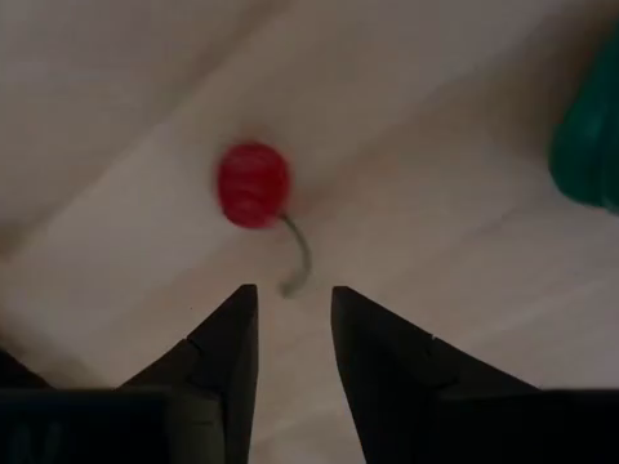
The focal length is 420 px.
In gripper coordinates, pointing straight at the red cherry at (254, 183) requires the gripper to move up.
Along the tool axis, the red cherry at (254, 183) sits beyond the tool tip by 2.6cm.
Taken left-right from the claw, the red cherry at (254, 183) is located 1.1cm to the left.
